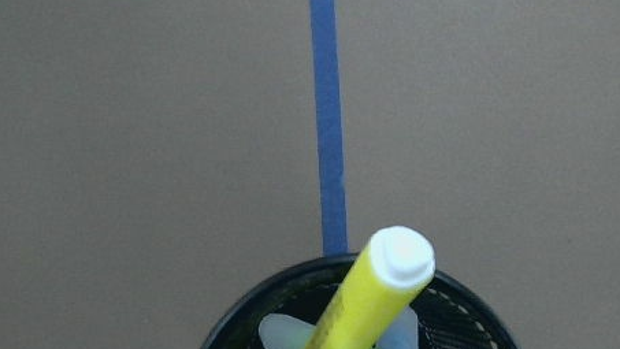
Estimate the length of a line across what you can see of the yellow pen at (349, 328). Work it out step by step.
Actual size: about 1.5 cm
Opposite edges: (325, 312), (374, 345)
Apparent size = sqrt((374 - 325)^2 + (345 - 312)^2) = 59 px
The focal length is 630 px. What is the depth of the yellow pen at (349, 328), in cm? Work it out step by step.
Distance from the camera = focal length * actual size / apparent size = 630 * 1.5 / 59 = 16.0 cm
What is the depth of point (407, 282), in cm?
13.6
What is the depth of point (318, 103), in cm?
25.5
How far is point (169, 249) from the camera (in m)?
0.25
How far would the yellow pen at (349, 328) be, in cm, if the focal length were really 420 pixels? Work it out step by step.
Distance from the camera = focal length * actual size / apparent size = 420 * 1.5 / 59 = 10.7 cm
